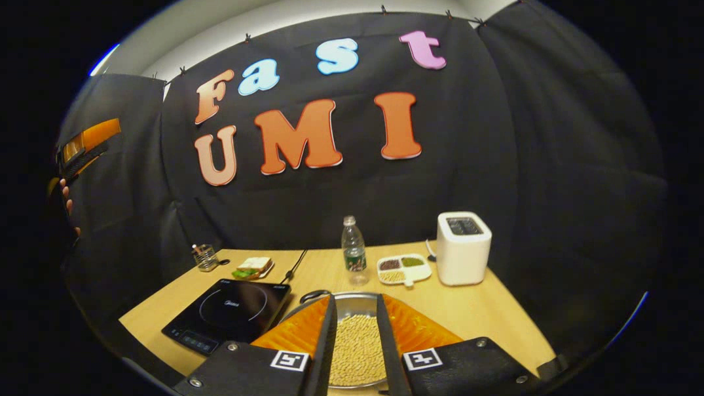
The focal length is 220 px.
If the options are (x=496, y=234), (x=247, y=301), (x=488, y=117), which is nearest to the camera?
(x=247, y=301)

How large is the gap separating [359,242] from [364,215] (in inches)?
10.98

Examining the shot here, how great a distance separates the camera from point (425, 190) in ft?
2.364

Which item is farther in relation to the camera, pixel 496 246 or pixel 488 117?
pixel 496 246

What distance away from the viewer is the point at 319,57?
59.2cm

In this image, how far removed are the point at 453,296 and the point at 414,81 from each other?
736 mm

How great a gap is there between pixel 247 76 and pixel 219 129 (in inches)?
11.16

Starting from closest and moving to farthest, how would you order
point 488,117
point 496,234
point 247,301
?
1. point 247,301
2. point 488,117
3. point 496,234

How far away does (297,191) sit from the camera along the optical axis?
2.539ft

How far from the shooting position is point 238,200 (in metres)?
0.806

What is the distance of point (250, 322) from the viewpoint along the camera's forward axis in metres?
0.305

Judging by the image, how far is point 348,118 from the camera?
666 millimetres

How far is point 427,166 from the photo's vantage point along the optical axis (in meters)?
0.691

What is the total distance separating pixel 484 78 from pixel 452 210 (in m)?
0.600

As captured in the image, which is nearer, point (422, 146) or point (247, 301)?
point (247, 301)

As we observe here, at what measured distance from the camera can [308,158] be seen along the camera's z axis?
722 mm

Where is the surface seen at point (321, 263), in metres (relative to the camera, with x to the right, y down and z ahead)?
(-0.104, 0.251, 0.669)

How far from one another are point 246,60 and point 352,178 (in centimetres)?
76.7

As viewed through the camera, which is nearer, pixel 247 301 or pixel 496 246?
pixel 247 301

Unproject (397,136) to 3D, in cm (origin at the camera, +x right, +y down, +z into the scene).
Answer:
(15.2, -23.5, 67.0)

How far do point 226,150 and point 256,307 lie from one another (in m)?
0.705

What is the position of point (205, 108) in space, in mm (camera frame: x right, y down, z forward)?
(-676, -478, 712)

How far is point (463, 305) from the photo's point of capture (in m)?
0.357
